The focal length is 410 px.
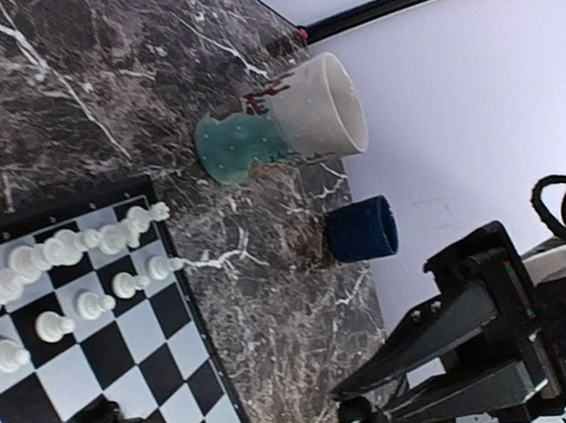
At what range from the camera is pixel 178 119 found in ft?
1.180

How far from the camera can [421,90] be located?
0.761m

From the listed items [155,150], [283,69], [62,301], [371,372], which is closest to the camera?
[371,372]

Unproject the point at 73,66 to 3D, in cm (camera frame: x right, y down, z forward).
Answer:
(-15.1, -10.5, 26.1)

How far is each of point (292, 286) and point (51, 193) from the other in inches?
11.96

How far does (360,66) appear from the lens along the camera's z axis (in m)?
0.812

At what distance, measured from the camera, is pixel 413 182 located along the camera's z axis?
780 mm

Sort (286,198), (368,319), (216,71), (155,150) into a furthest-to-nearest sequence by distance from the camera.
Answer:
(368,319), (286,198), (216,71), (155,150)

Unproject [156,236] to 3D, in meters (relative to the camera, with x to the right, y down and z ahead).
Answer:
(-0.088, 0.017, 0.279)

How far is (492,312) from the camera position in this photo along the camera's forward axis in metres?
0.161

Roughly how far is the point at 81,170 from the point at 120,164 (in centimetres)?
3.6

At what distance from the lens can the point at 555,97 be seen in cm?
64.4

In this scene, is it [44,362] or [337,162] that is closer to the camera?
[44,362]

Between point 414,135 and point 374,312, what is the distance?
1.140ft

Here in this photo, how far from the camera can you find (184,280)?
293 millimetres

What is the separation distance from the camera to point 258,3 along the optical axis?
0.607 meters

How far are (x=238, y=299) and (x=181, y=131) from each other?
0.524ft

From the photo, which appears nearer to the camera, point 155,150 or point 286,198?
point 155,150

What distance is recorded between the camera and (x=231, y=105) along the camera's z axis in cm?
35.8

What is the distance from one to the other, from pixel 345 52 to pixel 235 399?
730mm

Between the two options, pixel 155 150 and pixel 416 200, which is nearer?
pixel 155 150

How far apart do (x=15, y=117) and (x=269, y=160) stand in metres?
0.207

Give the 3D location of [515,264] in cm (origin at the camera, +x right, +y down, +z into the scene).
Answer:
(10.8, 2.4, 17.0)
